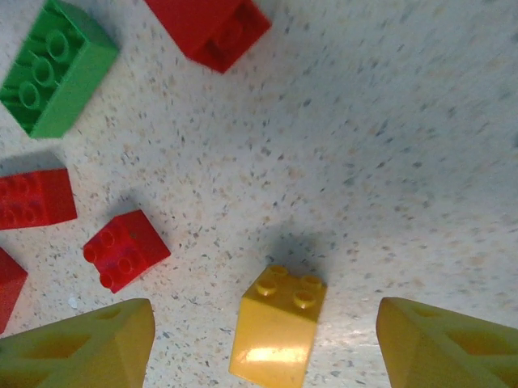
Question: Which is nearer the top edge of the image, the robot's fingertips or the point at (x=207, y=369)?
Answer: The robot's fingertips.

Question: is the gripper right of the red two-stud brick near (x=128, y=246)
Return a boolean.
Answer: True

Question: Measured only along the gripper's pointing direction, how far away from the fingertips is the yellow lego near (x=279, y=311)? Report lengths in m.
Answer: 0.023 meters.

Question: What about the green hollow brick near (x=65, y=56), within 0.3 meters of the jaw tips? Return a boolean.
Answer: True

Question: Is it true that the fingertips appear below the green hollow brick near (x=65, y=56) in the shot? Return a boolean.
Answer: True.

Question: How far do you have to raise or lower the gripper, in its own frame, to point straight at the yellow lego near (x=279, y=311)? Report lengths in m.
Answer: Down 0.023 meters.

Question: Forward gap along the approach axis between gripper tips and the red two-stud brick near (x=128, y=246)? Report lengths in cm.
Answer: 6.4 centimeters.

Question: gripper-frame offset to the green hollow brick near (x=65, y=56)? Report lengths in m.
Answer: Left 0.095 meters / up 0.066 meters / forward 0.096 meters.

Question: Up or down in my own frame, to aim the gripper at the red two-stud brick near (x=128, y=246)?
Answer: Down.

